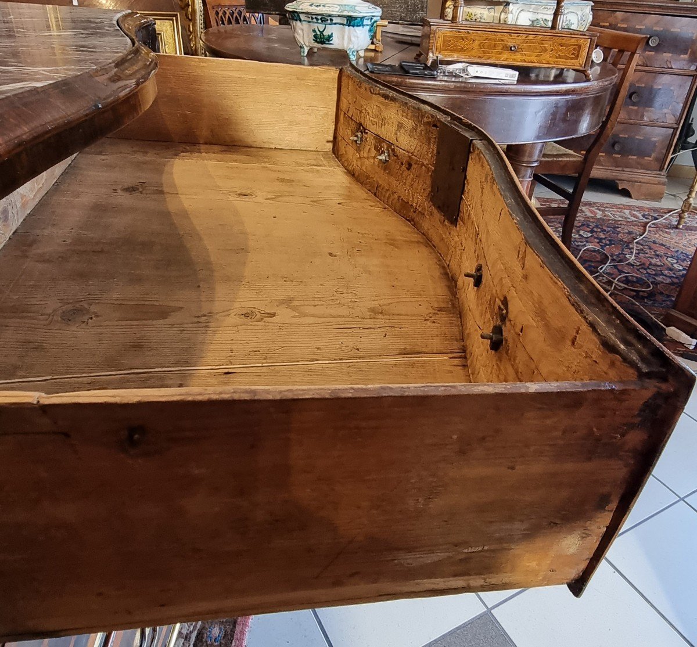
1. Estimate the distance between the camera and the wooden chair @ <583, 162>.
Around 2.6m.
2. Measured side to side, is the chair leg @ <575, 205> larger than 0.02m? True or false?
true
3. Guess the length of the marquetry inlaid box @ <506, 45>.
Looks like 0.4m.
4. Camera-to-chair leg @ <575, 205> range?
Depth: 2.7m.
